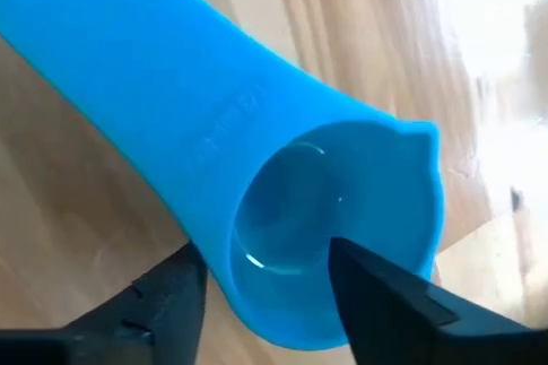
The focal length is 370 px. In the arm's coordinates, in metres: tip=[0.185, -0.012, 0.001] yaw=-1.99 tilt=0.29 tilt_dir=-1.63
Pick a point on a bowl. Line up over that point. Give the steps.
Bowl: pixel (299, 211)
Going straight down, the gripper lands at: (260, 236)
Gap right in the picture ≈ 0.013 m
Gap up in the picture ≈ 0.007 m
Picture right, in the arm's axes = (cos(yaw), sin(yaw)) = (cos(-1.99), sin(-1.99)) = (-0.407, -0.913)
Picture up, in the arm's axes = (-sin(yaw), cos(yaw)) = (0.913, -0.407)
Move = gap right × picture right + gap up × picture up = 0.013 × (-0.407, -0.913) + 0.007 × (0.913, -0.407) = (0.001, -0.015) m
New position = tip + move = (0.185, -0.012) + (0.001, -0.015) = (0.186, -0.027) m
Distance to move = √(0.001² + (-0.015)²) = 0.015 m
Already lined up (within 0.02 m)? 0.015 < 0.02, so yes
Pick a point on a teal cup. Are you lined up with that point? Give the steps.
Teal cup: pixel (323, 200)
Going straight down, the gripper lands at: (260, 236)
Gap right in the picture ≈ 0.020 m
Gap up in the picture ≈ 0.011 m
Picture right, in the arm's axes = (cos(yaw), sin(yaw)) = (cos(-1.99), sin(-1.99)) = (-0.407, -0.913)
Picture up, in the arm's axes = (-sin(yaw), cos(yaw)) = (0.913, -0.407)
Move = gap right × picture right + gap up × picture up = 0.020 × (-0.407, -0.913) + 0.011 × (0.913, -0.407) = (0.002, -0.023) m
New position = tip + move = (0.185, -0.012) + (0.002, -0.023) = (0.187, -0.035) m
Distance to move = √(0.002² + (-0.023)²) = 0.023 m
Lined up (within 0.02 m)? 0.023 ≥ 0.02, so no
